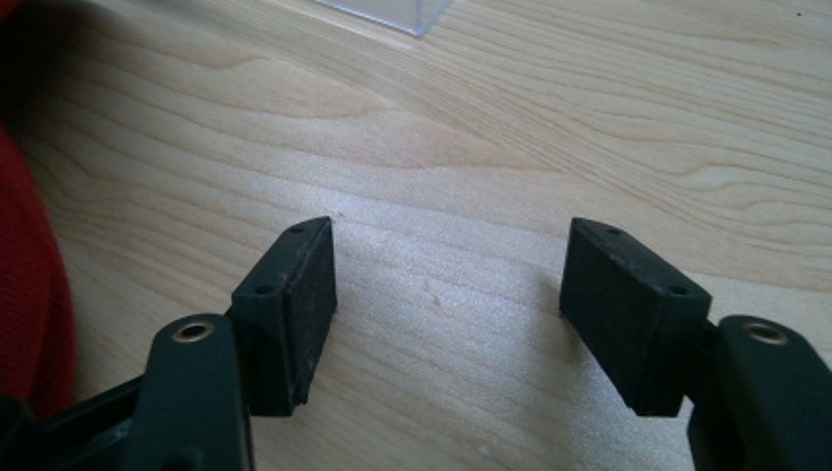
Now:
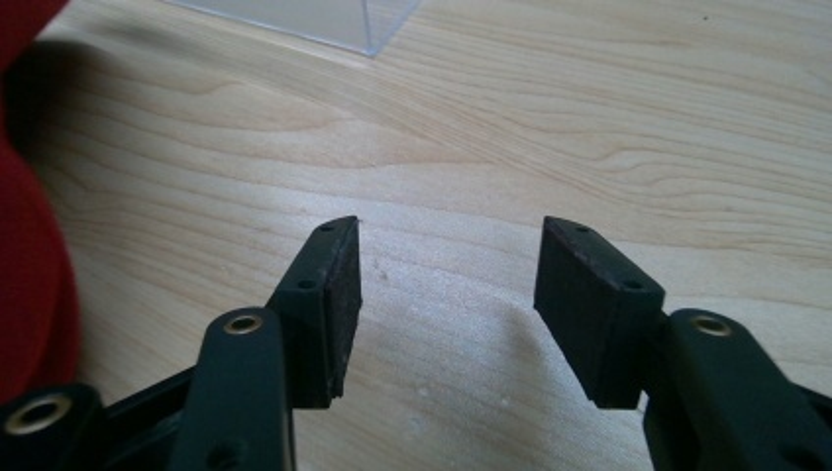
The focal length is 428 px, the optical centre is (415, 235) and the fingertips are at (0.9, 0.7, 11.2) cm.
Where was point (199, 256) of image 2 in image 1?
[217, 263]
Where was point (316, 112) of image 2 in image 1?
[355, 99]
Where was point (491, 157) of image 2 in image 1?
[558, 165]
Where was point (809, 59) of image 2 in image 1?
out of view
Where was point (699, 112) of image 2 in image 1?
[796, 125]
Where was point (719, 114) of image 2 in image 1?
[819, 129]
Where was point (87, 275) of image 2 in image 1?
[86, 280]
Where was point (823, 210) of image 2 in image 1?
out of view
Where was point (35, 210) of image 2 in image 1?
[22, 212]
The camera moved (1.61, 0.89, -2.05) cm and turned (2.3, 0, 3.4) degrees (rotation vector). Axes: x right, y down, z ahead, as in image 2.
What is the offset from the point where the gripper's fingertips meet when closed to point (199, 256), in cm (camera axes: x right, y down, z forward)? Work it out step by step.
Match in image 1: (217, 263)
Lens distortion: small
Without the rotation = (217, 263) rotated by (-2.3, 0, -3.4) degrees = (219, 292)
Parallax in y = 292 - 256 = 36 px
Pixels from centre = 292 - 235 = 57 px
Depth = (focal length * move down - pixels from centre * move ahead) / parallax = (428 * 0.89 - 57 * (-2.05)) / 36 = (380.92 - (-116.85)) / 36 = 497.77 / 36 = 13.8 cm
Right of the camera = (x - centre x) * depth / focal length = (199 - 415) * 13.8 / 428 = -7.0 cm
Down from the camera = (y - centre y) * depth / focal length = (256 - 235) * 13.8 / 428 = 0.7 cm
Offset = (right, down, depth) - fingertips = (-7.0, 0.7, 13.8) - (0.9, 0.7, 11.2) = (-7.9, 0.0, 2.6) cm
Between the fingers? no
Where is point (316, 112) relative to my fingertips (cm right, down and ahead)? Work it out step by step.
Match in image 1: (355, 99)
Lens distortion: small
Without the rotation = (355, 99) rotated by (-2.3, 0, -3.4) degrees = (348, 121)
Parallax in x = 348 - 316 = 32 px
Pixels from centre = 348 - 415 = -67 px
Depth = (focal length * move right - pixels from centre * move ahead) / parallax = (428 * 1.61 - (-67) * (-2.05)) / 32 = (689.08 - 137.35) / 32 = 551.73 / 32 = 17.2 cm
Right of the camera = (x - centre x) * depth / focal length = (316 - 415) * 17.2 / 428 = -4.0 cm
Down from the camera = (y - centre y) * depth / focal length = (112 - 235) * 17.2 / 428 = -4.9 cm
Offset = (right, down, depth) - fingertips = (-4.0, -4.9, 17.2) - (0.9, 0.7, 11.2) = (-4.9, -5.6, 6.0) cm
Between the fingers? no
